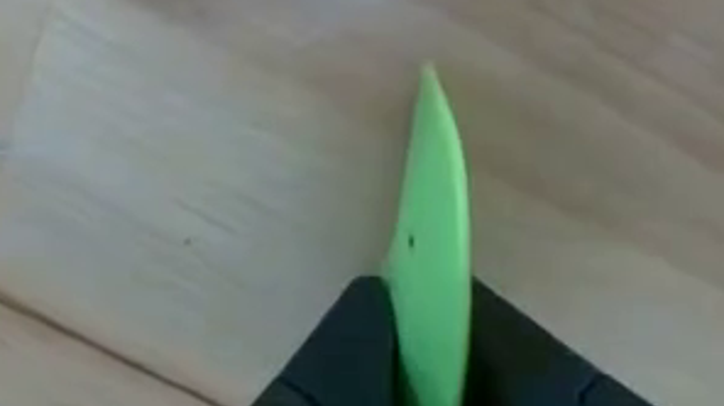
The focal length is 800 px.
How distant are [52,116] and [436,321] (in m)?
0.053

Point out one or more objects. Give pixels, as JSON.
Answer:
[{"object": "slim green utensil", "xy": [429, 238]}]

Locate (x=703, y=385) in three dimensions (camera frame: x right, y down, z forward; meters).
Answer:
(0.045, 0.024, 0.105)

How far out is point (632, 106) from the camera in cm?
9.2

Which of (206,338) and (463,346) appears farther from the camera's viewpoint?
(206,338)

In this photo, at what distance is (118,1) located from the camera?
0.091 metres

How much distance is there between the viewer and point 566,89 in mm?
91

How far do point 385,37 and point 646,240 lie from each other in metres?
0.040

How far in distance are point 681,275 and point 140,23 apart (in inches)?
2.84

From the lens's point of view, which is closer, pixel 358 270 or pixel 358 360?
pixel 358 360

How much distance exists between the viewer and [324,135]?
0.096 meters

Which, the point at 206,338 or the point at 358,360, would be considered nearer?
the point at 358,360

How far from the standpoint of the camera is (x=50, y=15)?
0.093 metres

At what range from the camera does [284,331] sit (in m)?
0.107

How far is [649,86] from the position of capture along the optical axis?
0.091 m

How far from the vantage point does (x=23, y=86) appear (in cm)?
9.6

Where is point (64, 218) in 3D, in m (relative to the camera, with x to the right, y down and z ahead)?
(-0.038, 0.002, 0.103)

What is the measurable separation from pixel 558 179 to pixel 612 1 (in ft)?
0.071
